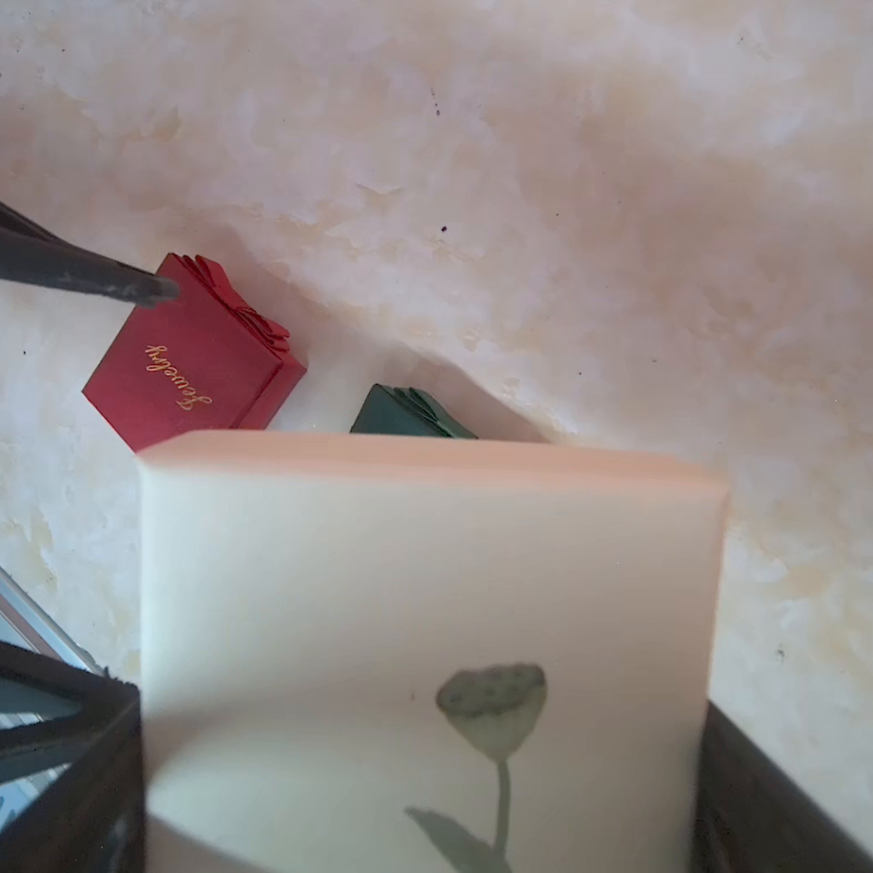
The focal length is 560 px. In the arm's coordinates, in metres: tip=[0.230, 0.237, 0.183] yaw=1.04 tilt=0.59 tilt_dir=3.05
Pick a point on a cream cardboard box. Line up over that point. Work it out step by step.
Cream cardboard box: pixel (427, 618)
Spot straight below the gripper: (414, 731)
Error right in the image ≈ 0.008 m
Error up in the image ≈ 0.024 m
Image right, in the arm's axes = (cos(yaw), sin(yaw)) = (cos(1.04), sin(1.04)) = (0.506, 0.862)
Image up, in the arm's axes = (-sin(yaw), cos(yaw)) = (-0.862, 0.506)
Move = error right * image right + error up * image up = 0.008 * (0.506, 0.862) + 0.024 * (-0.862, 0.506) = (-0.017, 0.019) m
Goal = tip + move = (0.230, 0.237) + (-0.017, 0.019) = (0.213, 0.256) m
Length of the move = sqrt((-0.017)^2 + 0.019^2) = 0.025 m
Lined up before moving (within 0.02 m)? 0.025 >= 0.02, so no
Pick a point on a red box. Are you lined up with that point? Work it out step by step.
Red box: pixel (200, 364)
Spot straight below the gripper: (414, 731)
Error right in the image ≈ -0.144 m
Error up in the image ≈ 0.082 m
Image right, in the arm's axes = (cos(yaw), sin(yaw)) = (cos(1.04), sin(1.04)) = (0.506, 0.862)
Image up, in the arm's axes = (-sin(yaw), cos(yaw)) = (-0.862, 0.506)
Move = error right * image right + error up * image up = -0.144 * (0.506, 0.862) + 0.082 * (-0.862, 0.506) = (-0.144, -0.083) m
Goal = tip + move = (0.230, 0.237) + (-0.144, -0.083) = (0.086, 0.154) m
Length of the move = sqrt((-0.144)^2 + (-0.083)^2) = 0.166 m
Lined up (within 0.02 m)? 0.166 >= 0.02, so no
